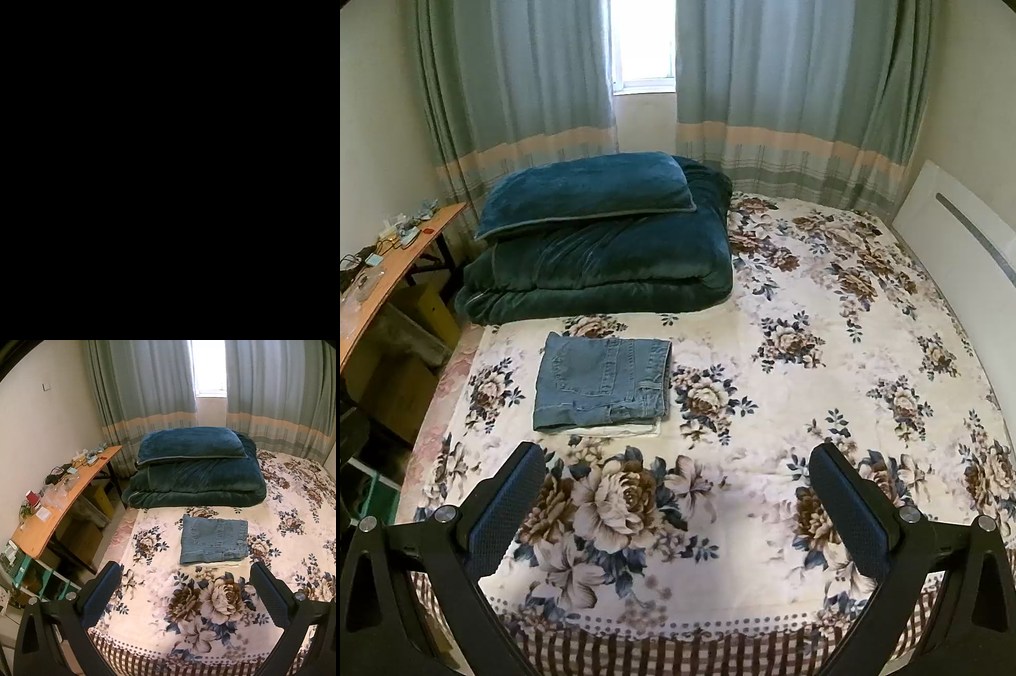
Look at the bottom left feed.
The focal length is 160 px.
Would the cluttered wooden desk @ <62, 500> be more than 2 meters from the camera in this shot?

No.

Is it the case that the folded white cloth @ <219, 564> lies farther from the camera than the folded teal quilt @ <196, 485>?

No.

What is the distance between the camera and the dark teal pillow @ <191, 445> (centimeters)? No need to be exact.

The dark teal pillow @ <191, 445> appears at a camera distance of 103 centimeters.

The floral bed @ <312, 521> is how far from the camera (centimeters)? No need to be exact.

The floral bed @ <312, 521> has a depth from the camera of 71 centimeters.

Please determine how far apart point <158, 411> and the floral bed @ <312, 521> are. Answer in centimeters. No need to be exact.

The actual distance between point <158, 411> and the floral bed @ <312, 521> is close to 201 centimeters.

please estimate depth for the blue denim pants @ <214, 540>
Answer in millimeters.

The camera sees the blue denim pants @ <214, 540> at a depth of 741 millimeters.

